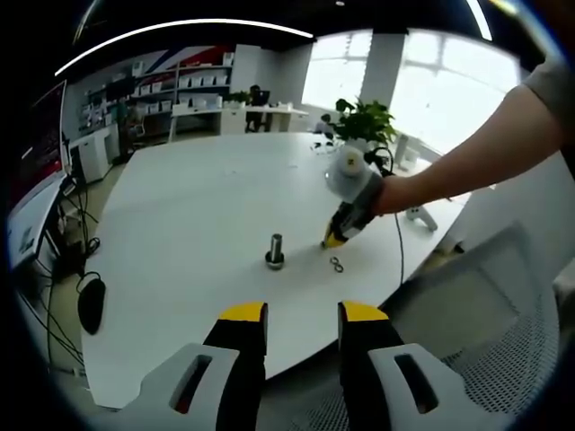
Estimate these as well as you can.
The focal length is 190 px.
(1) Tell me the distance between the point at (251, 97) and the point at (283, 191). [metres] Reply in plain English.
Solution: Roughly 3.483 m in a straight line.
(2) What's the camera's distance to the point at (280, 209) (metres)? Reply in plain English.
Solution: 0.493 m, roughly.
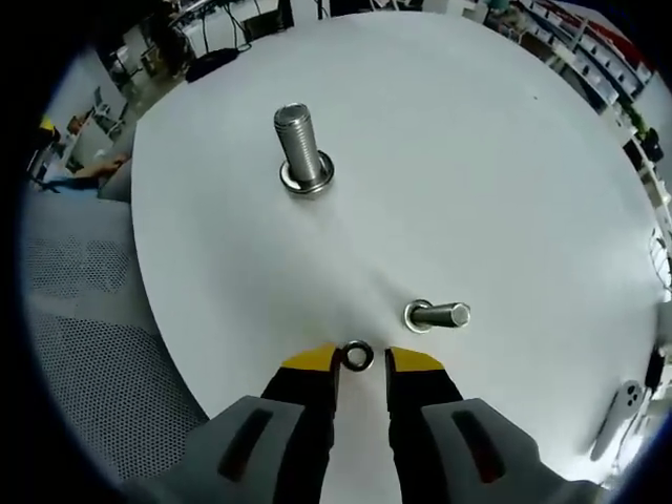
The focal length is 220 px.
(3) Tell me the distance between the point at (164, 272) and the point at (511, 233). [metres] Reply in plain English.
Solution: Roughly 0.291 m in a straight line.
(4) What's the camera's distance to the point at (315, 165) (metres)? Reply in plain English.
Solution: 0.132 m, roughly.
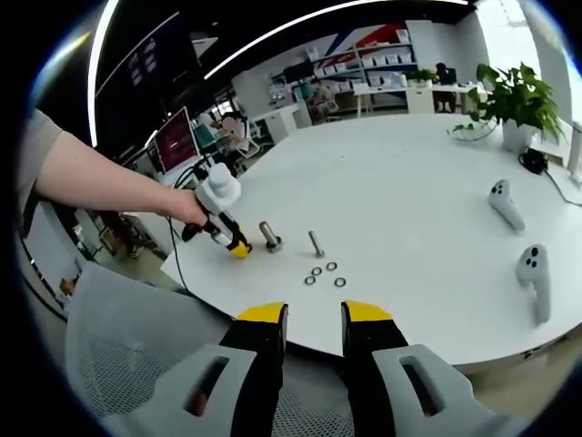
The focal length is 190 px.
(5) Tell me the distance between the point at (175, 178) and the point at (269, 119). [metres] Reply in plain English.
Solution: Roughly 3.231 m in a straight line.
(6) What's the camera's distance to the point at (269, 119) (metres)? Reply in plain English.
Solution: 3.366 m, roughly.
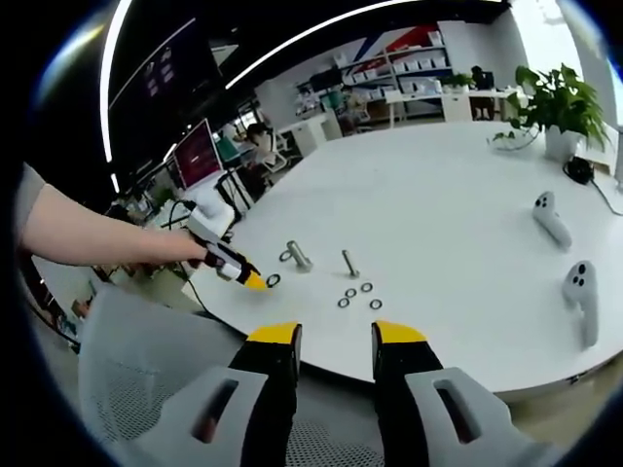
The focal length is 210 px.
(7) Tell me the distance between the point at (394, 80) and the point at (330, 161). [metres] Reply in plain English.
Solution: Roughly 4.904 m in a straight line.
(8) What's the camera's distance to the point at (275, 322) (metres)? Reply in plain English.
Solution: 0.328 m, roughly.
